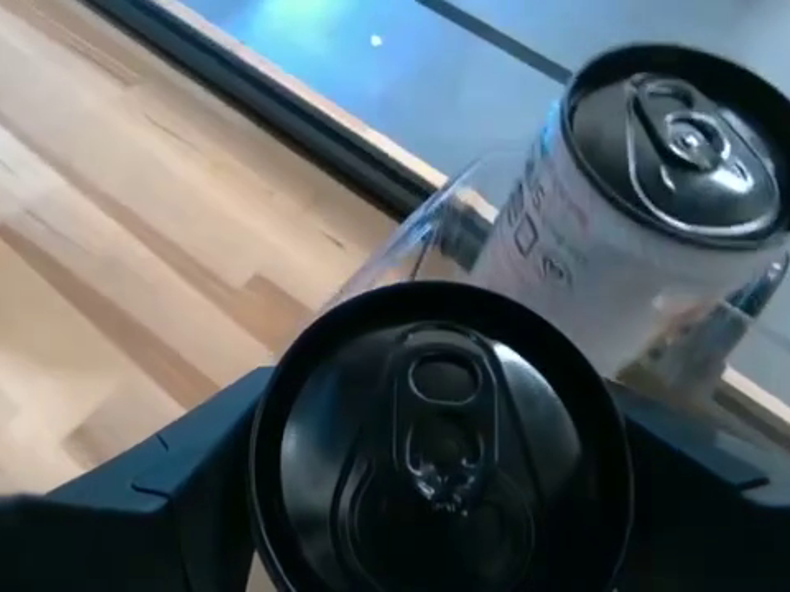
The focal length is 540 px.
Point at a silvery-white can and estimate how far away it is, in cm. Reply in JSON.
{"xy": [675, 181], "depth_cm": 10.1}
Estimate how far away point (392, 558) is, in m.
0.073
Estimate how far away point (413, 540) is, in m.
0.072
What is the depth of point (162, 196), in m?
0.283
